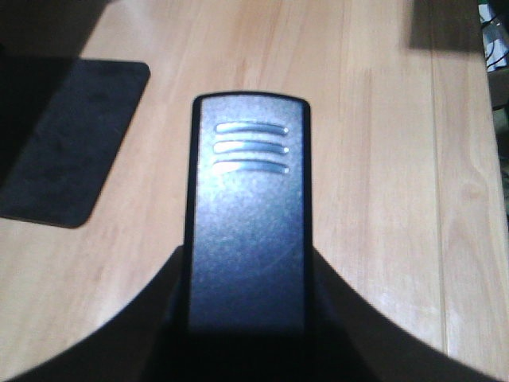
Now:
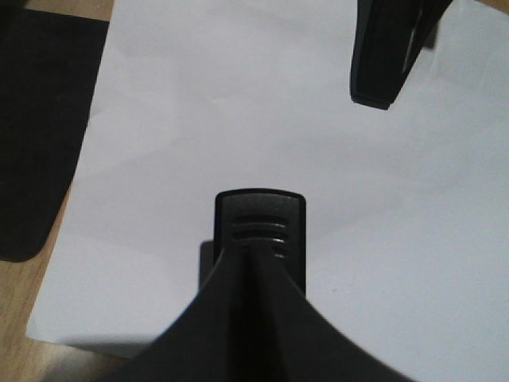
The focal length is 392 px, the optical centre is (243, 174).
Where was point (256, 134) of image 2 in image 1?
hidden
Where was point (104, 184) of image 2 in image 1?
[129, 176]
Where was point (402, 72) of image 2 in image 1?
moved
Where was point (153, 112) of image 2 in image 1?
[164, 124]
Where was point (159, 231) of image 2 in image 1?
[165, 207]
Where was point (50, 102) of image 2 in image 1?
[96, 122]
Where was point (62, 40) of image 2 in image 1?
[105, 77]
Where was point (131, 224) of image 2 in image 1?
[146, 203]
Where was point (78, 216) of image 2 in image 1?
[112, 198]
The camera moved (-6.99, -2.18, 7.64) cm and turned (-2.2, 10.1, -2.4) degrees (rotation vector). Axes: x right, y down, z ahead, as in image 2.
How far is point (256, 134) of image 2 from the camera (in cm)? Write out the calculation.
Same point in image 1: hidden, so can't triangulate
Estimated depth: about 24.5 cm
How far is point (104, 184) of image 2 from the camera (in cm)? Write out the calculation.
Same point in image 1: (129, 176)
Lens distortion: small
Without the rotation = (129, 176) rotated by (2.2, -10.1, 2.4) degrees = (49, 154)
Disparity in x = 49 - 104 = -55 px
Pixels from centre = 49 - 243 = -194 px
Depth = (focal length * move right - pixels from centre * move ahead) / disparity = (392 * (-6.99) - (-194) * 7.64) / (-55) = (-2740.08 - (-1482.16)) / (-55) = -1257.92 / (-55) = 22.9 cm
